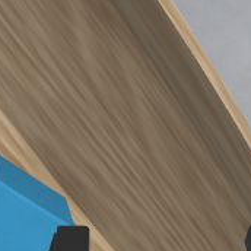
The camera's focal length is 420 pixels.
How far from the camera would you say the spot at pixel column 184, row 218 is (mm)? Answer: 200 millimetres
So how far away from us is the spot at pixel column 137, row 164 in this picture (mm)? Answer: 189 millimetres
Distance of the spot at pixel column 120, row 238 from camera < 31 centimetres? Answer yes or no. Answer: Yes
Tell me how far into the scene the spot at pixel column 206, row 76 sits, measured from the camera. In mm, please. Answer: 134 millimetres
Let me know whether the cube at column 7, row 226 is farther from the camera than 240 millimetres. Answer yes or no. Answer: No
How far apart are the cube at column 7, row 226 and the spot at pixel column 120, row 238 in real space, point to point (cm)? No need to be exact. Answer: 7 centimetres
